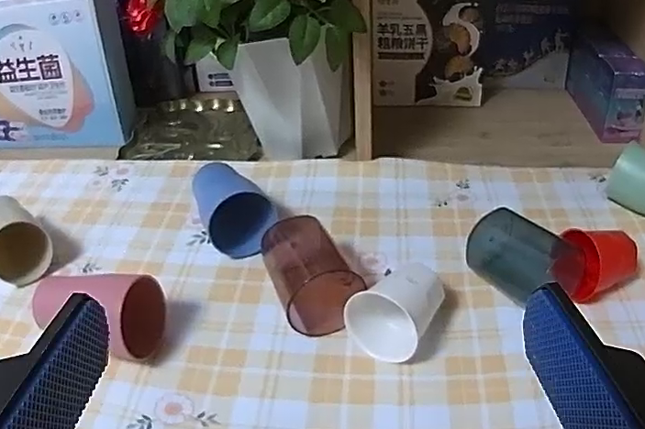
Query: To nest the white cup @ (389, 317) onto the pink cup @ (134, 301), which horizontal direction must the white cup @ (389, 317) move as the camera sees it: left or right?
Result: left
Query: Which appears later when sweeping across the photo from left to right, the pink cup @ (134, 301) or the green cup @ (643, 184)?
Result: the green cup
